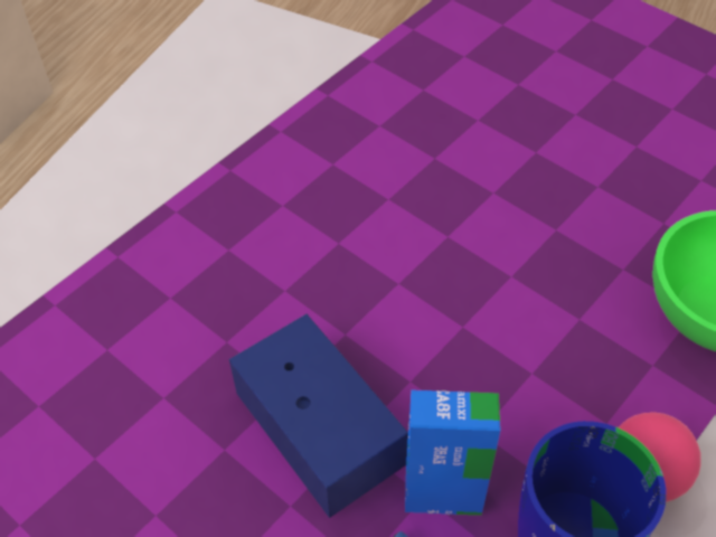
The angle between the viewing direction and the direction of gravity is 38°.
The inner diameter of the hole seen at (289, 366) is 0.5 cm.
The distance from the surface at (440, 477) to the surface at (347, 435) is 4.6 cm.
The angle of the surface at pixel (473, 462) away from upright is 0°.
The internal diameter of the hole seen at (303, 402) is 0.7 cm.
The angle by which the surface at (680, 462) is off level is 37°.
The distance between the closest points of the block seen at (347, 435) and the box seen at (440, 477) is 0.5 cm.
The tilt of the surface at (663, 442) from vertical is 82°.
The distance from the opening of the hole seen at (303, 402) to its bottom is 0.4 cm.
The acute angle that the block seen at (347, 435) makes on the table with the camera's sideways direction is 54°.
